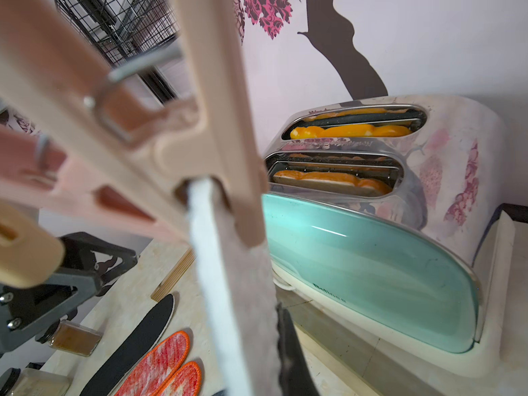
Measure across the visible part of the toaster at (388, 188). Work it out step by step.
Actual size: about 23.7 cm
Opposite edges: (385, 340), (391, 97)
Size in pixels = sqrt((391 - 385)^2 + (340 - 97)^2) = 243 px
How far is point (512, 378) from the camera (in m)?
0.200
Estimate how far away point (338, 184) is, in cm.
20.4
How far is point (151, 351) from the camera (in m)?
0.412
